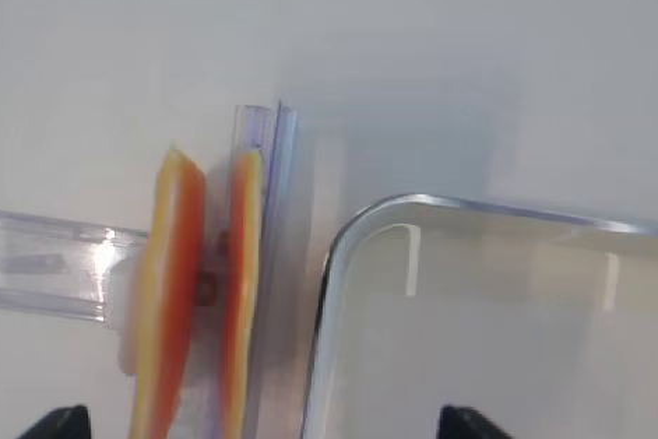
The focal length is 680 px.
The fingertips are 0.136 m off the table.
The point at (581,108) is 0.000 m above the table.
